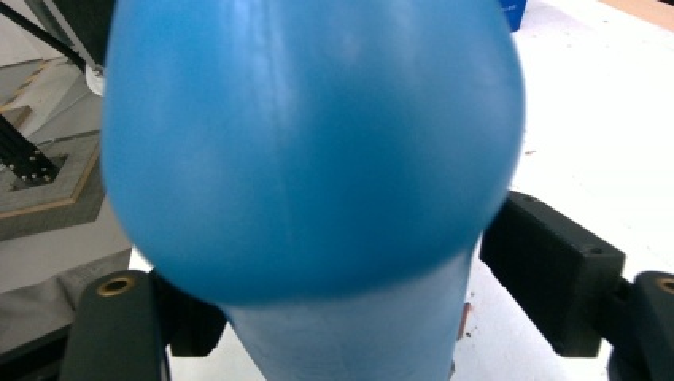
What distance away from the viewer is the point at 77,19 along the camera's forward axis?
5.551 ft

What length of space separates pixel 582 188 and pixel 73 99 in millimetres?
2327

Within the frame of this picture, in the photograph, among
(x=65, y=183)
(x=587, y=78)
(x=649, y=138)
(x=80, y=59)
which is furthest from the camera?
(x=80, y=59)

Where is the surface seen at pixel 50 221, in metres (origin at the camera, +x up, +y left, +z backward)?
(-0.114, 1.039, -1.243)

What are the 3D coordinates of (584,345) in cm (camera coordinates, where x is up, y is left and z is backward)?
(-3.1, -5.0, -6.9)

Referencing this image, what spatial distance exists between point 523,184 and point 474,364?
0.408 ft

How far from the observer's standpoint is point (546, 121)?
0.268 meters

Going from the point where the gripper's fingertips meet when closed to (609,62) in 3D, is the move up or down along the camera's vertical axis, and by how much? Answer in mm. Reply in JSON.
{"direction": "up", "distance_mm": 122}

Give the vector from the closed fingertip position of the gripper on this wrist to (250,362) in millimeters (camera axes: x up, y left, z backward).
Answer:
(-81, 53, -63)

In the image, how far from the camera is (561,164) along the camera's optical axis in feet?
0.774

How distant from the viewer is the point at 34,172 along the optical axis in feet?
4.401

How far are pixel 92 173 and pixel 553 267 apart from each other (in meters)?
1.685

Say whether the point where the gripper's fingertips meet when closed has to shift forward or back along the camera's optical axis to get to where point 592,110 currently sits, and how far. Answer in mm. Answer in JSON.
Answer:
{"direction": "forward", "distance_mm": 157}

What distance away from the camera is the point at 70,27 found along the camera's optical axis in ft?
5.558

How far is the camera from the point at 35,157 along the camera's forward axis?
133.5 cm

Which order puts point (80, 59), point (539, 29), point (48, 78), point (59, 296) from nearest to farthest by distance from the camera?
point (59, 296), point (539, 29), point (80, 59), point (48, 78)

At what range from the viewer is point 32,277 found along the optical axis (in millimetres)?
1090

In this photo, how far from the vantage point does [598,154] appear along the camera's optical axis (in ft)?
0.779

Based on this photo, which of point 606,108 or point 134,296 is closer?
point 134,296

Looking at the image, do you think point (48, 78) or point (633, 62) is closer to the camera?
point (633, 62)

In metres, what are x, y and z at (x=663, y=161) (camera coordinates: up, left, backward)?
(0.019, -0.216, -0.226)

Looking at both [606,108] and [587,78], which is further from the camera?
[587,78]

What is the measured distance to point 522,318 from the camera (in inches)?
6.74

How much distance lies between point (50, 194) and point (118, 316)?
163.5 centimetres

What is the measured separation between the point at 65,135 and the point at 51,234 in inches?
24.86

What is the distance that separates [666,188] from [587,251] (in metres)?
0.216

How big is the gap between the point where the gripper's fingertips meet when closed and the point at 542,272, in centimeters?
5.4
